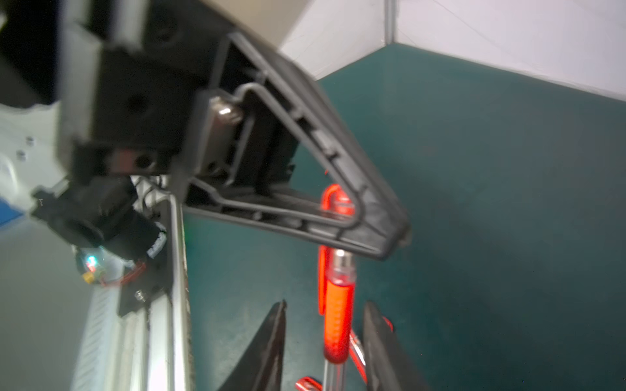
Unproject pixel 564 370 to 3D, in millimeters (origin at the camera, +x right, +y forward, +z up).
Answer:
(204, 183, -140)

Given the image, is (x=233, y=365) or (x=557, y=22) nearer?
(x=233, y=365)

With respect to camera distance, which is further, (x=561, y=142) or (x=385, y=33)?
(x=385, y=33)

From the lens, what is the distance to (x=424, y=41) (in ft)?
2.063

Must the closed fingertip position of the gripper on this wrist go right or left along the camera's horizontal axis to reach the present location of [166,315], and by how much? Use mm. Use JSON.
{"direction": "left", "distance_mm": 204}

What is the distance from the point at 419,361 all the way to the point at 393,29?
0.814 meters

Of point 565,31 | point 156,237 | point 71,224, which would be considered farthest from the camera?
point 565,31

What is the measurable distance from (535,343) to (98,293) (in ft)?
1.822

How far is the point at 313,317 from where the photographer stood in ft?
0.821

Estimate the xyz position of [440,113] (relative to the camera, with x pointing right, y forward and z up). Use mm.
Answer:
(237, 432, 142)

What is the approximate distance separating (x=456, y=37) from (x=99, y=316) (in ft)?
2.864

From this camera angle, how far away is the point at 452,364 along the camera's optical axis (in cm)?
20.0

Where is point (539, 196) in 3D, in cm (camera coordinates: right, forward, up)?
(28.2, 28.2, -0.7)

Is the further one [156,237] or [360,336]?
[156,237]

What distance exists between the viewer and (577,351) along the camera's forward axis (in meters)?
0.188

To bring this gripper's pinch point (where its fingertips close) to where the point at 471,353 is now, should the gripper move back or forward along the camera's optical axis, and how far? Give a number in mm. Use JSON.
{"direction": "forward", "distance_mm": 107}

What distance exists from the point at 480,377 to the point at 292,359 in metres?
0.173

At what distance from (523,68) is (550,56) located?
4.4cm

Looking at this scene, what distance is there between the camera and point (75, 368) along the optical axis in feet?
0.900

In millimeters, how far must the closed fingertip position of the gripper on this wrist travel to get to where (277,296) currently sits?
200

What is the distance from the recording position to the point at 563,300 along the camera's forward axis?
21.2 centimetres

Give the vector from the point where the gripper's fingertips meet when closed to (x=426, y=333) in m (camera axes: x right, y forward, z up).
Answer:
(0.106, 0.124, -0.082)

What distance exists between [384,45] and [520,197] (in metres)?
0.641

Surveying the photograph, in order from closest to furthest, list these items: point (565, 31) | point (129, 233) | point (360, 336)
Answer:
point (360, 336)
point (129, 233)
point (565, 31)

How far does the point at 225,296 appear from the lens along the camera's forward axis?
0.954 feet

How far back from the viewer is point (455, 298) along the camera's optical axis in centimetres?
23.2

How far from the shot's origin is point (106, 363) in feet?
0.882
